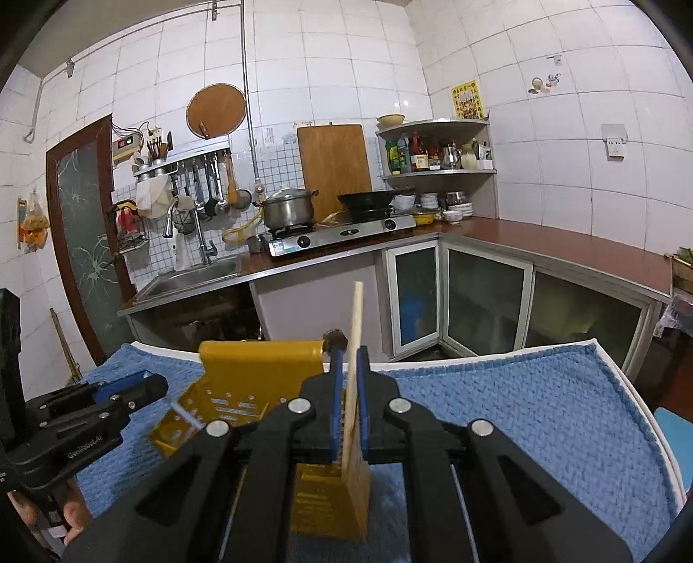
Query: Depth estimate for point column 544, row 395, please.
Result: I'd say 25.9cm.
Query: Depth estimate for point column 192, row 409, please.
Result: I'd say 18.6cm.
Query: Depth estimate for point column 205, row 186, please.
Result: I'd say 126.8cm.
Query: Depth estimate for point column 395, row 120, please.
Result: I'd say 145.9cm.
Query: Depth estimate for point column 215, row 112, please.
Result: I'd say 117.3cm.
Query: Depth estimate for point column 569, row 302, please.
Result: I'd say 70.4cm.
